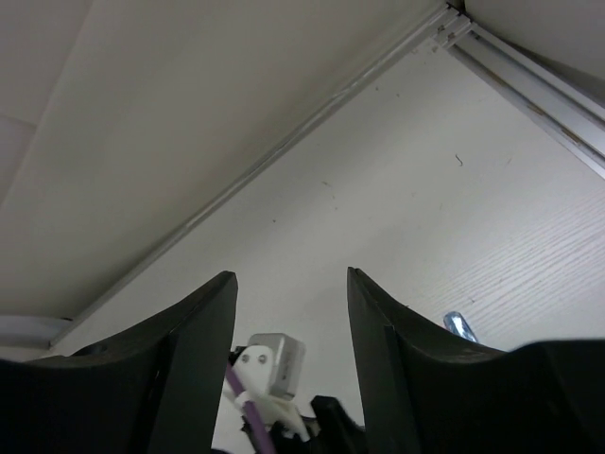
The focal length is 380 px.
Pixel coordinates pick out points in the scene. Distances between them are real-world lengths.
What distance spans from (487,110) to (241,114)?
37.3 cm

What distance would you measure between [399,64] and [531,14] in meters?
0.192

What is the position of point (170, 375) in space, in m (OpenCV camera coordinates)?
(-0.027, 0.030, 0.076)

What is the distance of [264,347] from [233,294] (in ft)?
0.458

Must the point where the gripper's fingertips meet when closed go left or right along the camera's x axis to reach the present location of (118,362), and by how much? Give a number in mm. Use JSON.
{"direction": "left", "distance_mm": 25}

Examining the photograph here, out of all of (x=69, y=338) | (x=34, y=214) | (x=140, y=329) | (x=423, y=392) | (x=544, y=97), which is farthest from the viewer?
(x=69, y=338)

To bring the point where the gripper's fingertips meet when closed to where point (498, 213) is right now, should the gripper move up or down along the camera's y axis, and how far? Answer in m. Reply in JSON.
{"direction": "up", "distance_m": 0.038}

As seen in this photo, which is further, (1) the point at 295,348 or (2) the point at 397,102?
(2) the point at 397,102

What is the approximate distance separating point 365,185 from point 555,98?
253 mm

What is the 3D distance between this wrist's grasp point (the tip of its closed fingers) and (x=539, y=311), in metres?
0.328

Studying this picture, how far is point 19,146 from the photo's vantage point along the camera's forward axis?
20.91 inches

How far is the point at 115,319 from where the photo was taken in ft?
2.548

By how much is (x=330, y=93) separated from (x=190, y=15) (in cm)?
26.8

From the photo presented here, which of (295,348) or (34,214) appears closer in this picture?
(295,348)

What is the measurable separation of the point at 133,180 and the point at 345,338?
0.451m

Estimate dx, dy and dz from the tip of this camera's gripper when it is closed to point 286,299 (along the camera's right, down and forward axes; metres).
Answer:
(-0.020, 0.082, 0.397)

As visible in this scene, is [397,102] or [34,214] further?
[34,214]

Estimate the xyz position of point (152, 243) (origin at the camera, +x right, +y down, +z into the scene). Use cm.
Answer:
(-33.1, 3.0, 81.4)

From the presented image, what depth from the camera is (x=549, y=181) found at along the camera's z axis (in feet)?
1.335

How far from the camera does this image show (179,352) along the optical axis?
0.081m

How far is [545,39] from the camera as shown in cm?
46.0

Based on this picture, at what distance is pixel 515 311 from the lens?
0.377 metres

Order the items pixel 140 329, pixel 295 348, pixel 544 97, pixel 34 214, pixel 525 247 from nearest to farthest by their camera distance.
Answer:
pixel 140 329, pixel 295 348, pixel 525 247, pixel 544 97, pixel 34 214

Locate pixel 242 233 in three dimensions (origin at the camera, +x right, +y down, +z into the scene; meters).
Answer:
(-0.108, 0.006, 0.657)

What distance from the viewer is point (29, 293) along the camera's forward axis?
0.835m

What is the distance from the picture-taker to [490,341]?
38.0 cm

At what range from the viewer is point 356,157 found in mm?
575
